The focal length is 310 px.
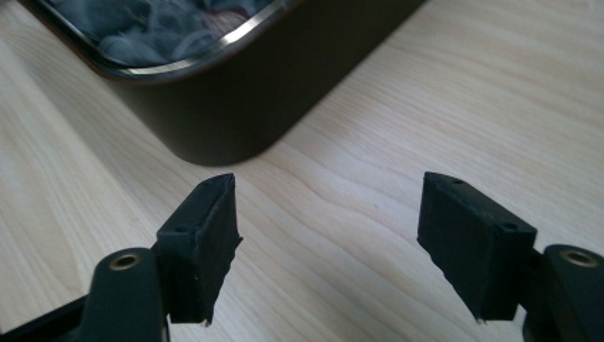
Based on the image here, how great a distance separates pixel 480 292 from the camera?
0.070 m

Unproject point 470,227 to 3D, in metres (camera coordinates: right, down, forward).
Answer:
(0.040, 0.013, 0.073)

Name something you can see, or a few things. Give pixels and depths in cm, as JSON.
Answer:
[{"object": "tin", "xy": [285, 100], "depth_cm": 15.1}]

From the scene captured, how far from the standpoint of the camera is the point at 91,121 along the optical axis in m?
0.196

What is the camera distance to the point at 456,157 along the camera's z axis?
148mm

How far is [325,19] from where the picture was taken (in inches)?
5.40

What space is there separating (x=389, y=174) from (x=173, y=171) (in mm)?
113

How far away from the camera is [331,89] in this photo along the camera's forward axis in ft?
0.580

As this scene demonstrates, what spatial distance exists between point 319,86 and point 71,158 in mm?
152

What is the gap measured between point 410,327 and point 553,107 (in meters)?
0.129

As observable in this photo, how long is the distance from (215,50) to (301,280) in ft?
0.319

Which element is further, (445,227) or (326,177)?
(326,177)

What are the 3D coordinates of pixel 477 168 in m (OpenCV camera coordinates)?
(0.082, -0.001, 0.143)

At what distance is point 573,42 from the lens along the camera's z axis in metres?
0.171

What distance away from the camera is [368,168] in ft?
0.497

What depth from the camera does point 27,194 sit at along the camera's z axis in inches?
6.87

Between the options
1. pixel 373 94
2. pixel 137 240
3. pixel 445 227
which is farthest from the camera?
pixel 373 94
